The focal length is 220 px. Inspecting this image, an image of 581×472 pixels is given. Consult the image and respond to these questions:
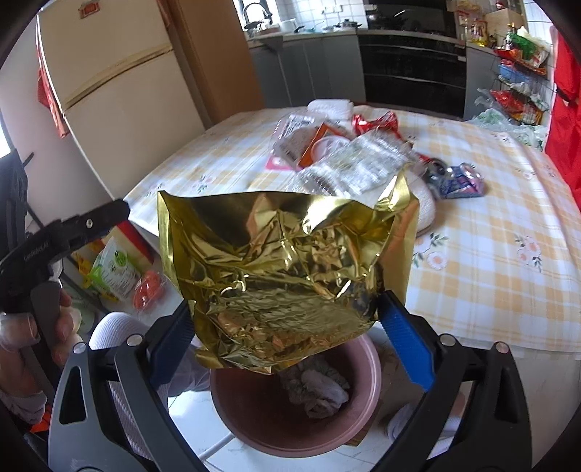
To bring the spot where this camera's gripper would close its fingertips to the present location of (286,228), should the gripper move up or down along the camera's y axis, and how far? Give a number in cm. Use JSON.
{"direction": "up", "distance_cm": 3.8}

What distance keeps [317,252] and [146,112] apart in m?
0.823

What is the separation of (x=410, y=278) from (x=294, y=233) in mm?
191

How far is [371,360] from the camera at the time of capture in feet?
0.864

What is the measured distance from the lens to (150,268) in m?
1.032

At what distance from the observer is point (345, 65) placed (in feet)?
4.891

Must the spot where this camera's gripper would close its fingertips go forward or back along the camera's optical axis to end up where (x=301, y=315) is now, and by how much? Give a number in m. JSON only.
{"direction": "back", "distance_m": 0.037}

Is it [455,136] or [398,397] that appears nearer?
[455,136]

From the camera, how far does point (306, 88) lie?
4.641 feet

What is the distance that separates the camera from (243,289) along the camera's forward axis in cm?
8.7

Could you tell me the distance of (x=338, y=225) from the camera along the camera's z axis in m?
0.092

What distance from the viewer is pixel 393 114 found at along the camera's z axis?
0.386m

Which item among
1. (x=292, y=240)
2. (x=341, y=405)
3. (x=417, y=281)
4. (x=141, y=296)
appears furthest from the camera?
(x=141, y=296)

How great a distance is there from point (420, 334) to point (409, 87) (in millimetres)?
2036

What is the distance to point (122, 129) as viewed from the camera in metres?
0.523

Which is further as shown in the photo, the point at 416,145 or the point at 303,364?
the point at 303,364

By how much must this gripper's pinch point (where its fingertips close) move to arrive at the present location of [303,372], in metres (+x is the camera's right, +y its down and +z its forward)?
(0.026, 0.282, 0.308)

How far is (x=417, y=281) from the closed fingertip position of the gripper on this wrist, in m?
0.163

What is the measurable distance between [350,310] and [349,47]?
205.4 centimetres

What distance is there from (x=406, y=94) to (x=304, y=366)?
2019 millimetres

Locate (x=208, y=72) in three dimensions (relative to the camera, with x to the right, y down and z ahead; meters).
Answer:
(-0.323, -0.625, 0.665)

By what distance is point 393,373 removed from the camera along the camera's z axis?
0.468 meters

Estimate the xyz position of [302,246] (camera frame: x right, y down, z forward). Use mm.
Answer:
(5, 5, 89)

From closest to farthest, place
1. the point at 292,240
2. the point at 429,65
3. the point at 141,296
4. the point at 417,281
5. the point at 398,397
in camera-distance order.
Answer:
the point at 292,240
the point at 417,281
the point at 398,397
the point at 141,296
the point at 429,65

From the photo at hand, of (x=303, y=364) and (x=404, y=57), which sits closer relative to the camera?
(x=303, y=364)

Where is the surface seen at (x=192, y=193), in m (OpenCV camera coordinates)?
(-0.210, -0.083, 0.440)
